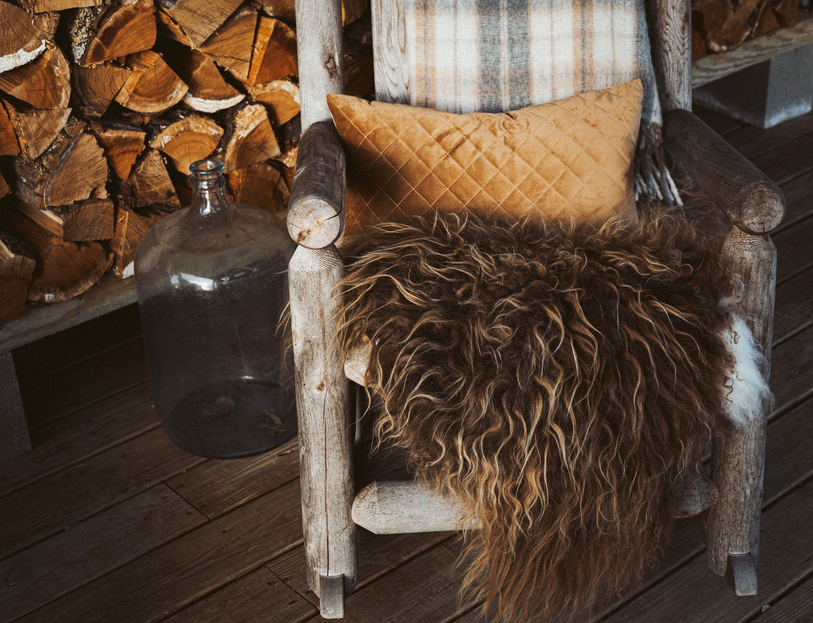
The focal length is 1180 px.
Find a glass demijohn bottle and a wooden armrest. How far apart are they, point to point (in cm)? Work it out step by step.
Glass demijohn bottle: at (218, 323), depth ≈ 214.2 cm
Wooden armrest: at (317, 188), depth ≈ 165.6 cm
Difference in the image plane ≈ 29.0 cm
Depth difference = 214.2 − 165.6 = 48.6 cm
Distance = √(difference in the image plane² + depth difference²) = √(29.0² + 48.6²) = 56.6 cm
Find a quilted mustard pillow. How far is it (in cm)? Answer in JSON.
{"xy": [491, 160], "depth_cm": 185.6}
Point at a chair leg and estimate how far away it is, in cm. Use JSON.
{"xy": [324, 420], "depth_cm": 175.9}
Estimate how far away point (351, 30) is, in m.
2.31
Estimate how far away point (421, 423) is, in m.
1.64
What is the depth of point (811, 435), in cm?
215.8
